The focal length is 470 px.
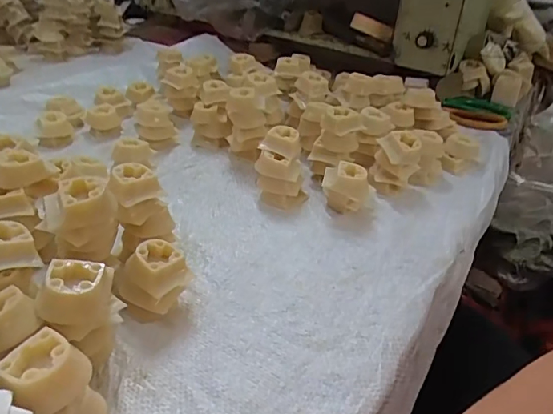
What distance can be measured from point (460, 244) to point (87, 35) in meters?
0.781

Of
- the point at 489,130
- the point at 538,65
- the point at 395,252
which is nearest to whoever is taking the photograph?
the point at 395,252

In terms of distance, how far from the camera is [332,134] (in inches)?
19.73

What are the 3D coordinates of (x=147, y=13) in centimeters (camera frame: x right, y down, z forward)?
(-30.4, -45.6, 109.8)

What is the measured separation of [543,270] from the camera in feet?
4.109

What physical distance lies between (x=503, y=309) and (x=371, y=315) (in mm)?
1086

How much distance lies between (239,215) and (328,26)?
561mm

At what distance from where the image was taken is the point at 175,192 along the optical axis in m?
0.497

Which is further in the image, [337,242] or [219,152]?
[219,152]

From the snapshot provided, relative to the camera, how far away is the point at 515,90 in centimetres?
79.9

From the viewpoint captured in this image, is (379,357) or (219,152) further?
(219,152)

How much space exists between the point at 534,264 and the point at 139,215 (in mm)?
1200

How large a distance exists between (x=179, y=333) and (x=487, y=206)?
0.367 metres

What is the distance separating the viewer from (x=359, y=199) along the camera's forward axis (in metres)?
0.460

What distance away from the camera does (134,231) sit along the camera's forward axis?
37.6cm

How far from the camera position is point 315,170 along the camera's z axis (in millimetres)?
528

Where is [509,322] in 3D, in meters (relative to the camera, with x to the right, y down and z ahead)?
(0.626, 0.310, 1.255)

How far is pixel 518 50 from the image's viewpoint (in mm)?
891

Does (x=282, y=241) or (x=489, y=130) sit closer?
(x=282, y=241)

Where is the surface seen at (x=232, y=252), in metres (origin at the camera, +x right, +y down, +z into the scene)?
(-0.040, 0.041, 0.416)

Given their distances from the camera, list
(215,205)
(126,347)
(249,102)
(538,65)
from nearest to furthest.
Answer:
(126,347), (215,205), (249,102), (538,65)

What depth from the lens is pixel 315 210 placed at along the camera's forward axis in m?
0.481

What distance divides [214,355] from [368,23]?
659 mm
